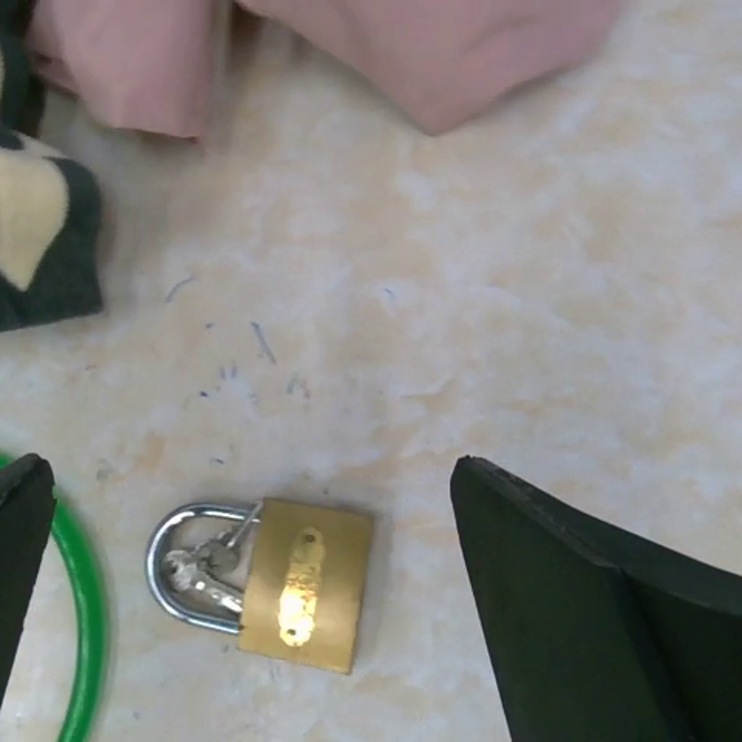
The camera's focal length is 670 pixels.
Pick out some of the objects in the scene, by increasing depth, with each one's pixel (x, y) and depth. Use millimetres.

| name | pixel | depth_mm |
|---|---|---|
| brass padlock | [300, 602] | 283 |
| pink cloth | [146, 65] | 300 |

